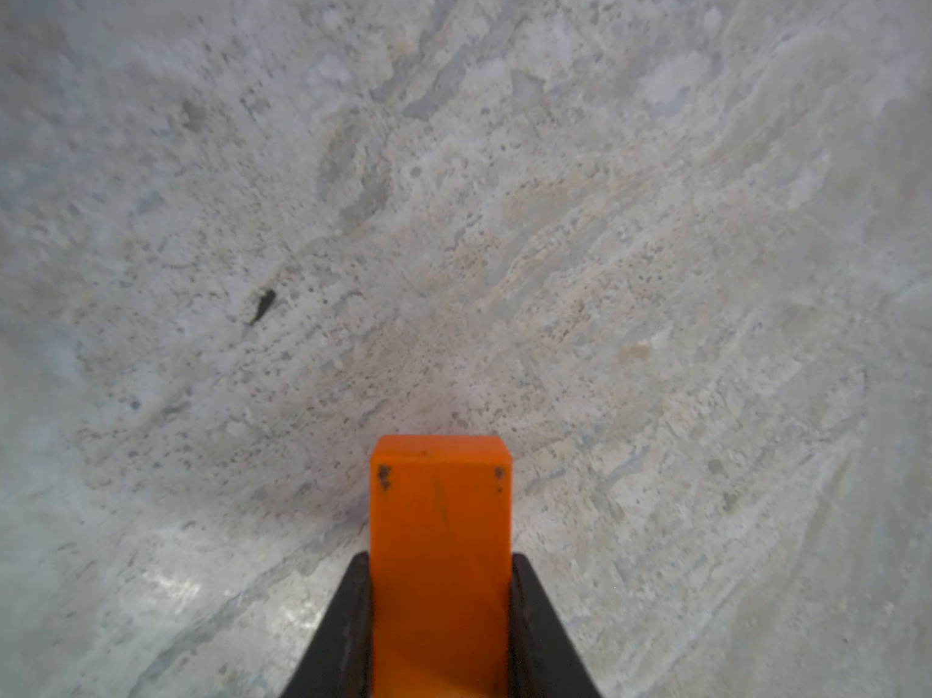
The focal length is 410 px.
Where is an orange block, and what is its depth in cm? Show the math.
Pixel: (439, 558)
Edges: (370, 566), (510, 567)
Size in pixels = √((510 - 370)² + (567 - 566)²) = 140 px
Physical size ≈ 2.8 cm
Distance = focal length · physical size / size in pixels = 410 · 2.8 / 140 = 8.2 cm
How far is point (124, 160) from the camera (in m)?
0.091
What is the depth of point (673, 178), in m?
0.120
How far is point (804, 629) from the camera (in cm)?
14.7
